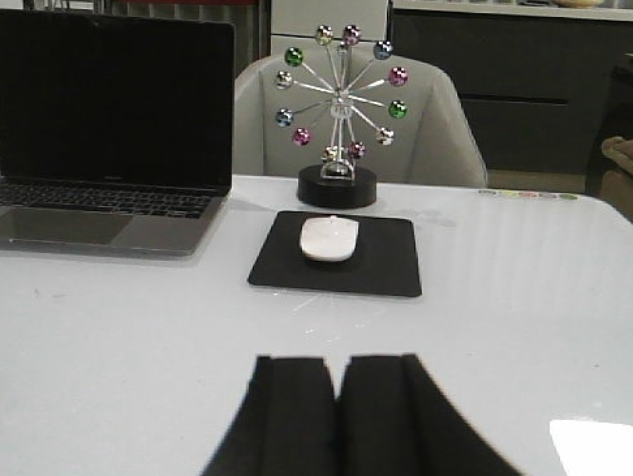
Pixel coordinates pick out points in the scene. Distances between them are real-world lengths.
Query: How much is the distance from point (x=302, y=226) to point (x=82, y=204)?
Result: Around 10.1 in, point to point.
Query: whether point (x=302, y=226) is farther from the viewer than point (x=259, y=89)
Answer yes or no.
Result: no
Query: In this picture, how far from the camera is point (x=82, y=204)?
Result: Looks like 29.6 in.
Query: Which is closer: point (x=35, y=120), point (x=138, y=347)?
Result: Point (x=138, y=347), I think.
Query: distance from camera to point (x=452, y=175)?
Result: Close to 38.3 in.
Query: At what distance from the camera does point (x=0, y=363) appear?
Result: 18.4 in from the camera.
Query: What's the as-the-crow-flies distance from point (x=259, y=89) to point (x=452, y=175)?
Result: Around 13.6 in.
